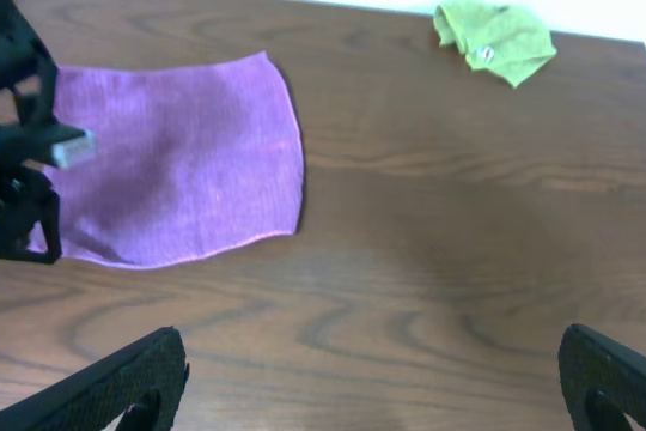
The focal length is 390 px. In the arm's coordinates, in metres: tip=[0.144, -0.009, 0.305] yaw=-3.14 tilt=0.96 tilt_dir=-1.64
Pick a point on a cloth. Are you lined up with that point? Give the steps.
Cloth: at (184, 192)
Spot straight below the gripper: (333, 418)
Error right in the image ≈ -0.190 m
Error up in the image ≈ 0.235 m
Image right, in the arm's axes = (cos(yaw), sin(yaw)) = (cos(-3.14), sin(-3.14)) = (-1.000, -0.002)
Image up, in the arm's axes = (-sin(yaw), cos(yaw)) = (0.002, -1.000)
Move = error right * image right + error up * image up = -0.190 * (-1.000, -0.002) + 0.235 * (0.002, -1.000) = (0.190, -0.235) m
Target = tip + move = (0.144, -0.009) + (0.190, -0.235) = (0.334, -0.244) m
Distance to move = sqrt(0.190^2 + (-0.235)^2) = 0.302 m
Lined up (within 0.02 m)? 0.302 >= 0.02, so no
